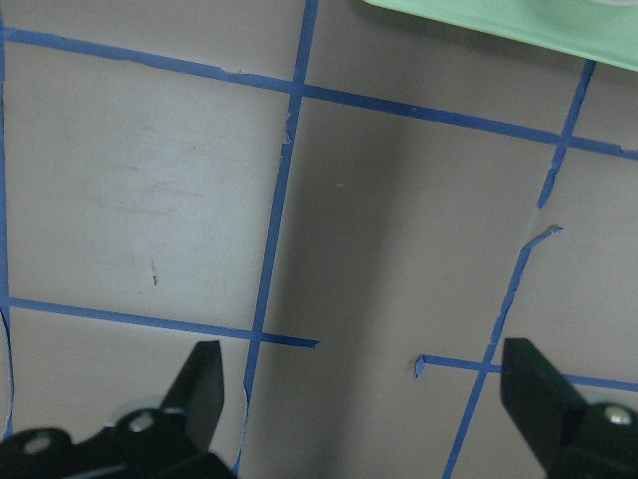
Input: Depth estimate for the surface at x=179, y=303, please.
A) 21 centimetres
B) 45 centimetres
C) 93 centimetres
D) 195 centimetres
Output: B) 45 centimetres
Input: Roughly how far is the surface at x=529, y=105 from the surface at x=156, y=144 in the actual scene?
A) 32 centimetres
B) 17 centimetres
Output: A) 32 centimetres
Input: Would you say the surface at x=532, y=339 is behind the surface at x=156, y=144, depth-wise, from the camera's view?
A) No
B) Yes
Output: B) Yes
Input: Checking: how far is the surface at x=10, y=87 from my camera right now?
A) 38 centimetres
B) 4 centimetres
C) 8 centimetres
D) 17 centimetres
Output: A) 38 centimetres
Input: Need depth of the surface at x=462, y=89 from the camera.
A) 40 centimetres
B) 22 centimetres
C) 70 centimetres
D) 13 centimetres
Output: A) 40 centimetres
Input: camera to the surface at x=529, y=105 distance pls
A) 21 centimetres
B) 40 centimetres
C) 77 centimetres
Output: B) 40 centimetres
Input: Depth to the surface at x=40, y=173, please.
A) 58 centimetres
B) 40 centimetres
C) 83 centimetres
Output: B) 40 centimetres
